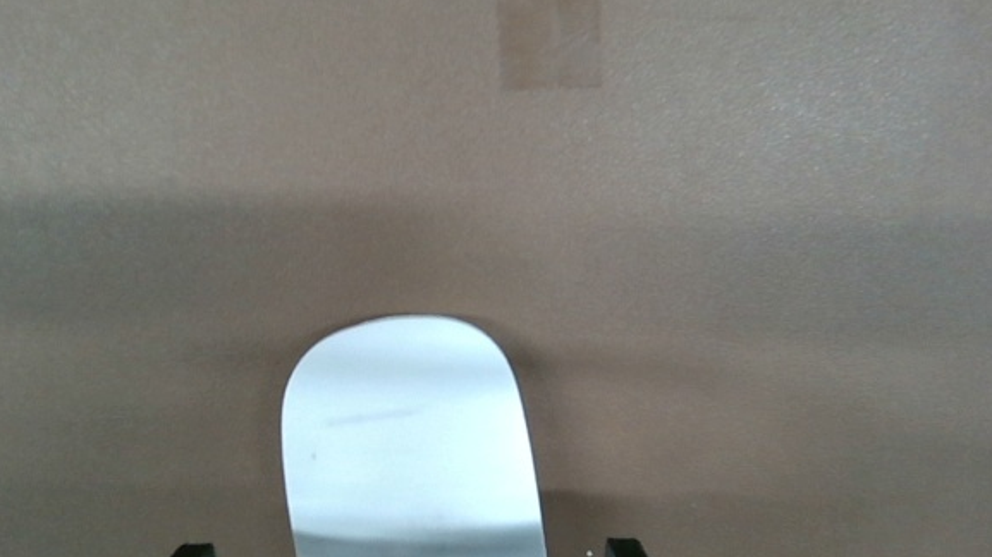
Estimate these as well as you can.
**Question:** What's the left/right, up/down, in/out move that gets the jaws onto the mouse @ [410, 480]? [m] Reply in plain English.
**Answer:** About 0.001 metres to the left, 0.019 metres up and 0.000 metres forward.

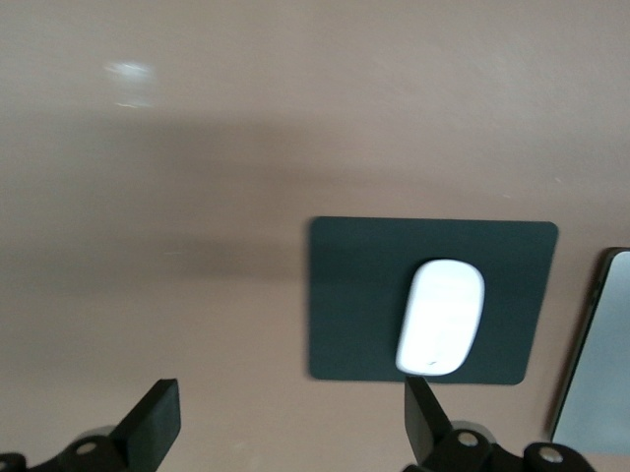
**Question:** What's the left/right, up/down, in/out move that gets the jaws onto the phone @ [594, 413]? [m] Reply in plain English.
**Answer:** About 0.275 metres to the right, 0.121 metres down and 0.189 metres forward.

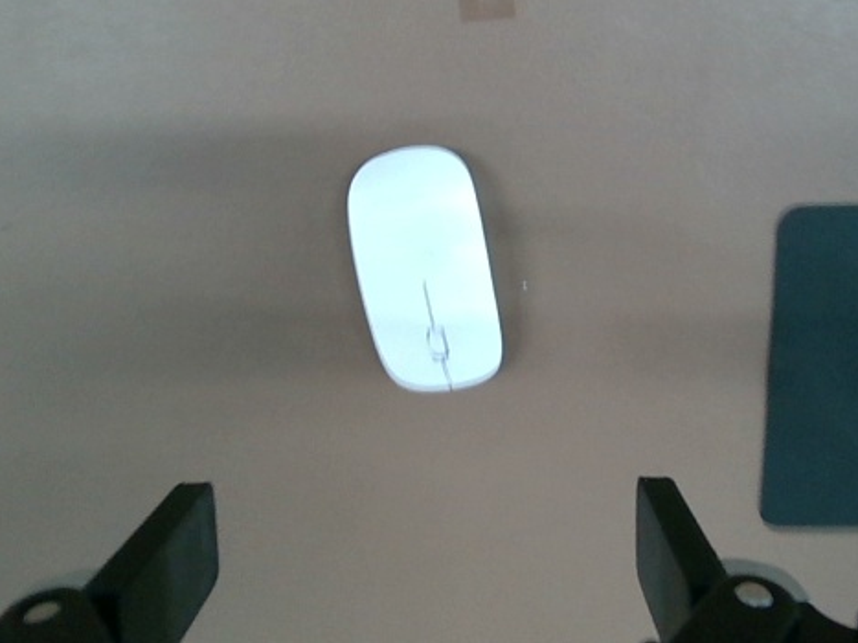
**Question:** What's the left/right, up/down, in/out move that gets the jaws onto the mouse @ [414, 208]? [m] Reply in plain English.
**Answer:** About 0.017 metres to the left, 0.056 metres up and 0.161 metres forward.

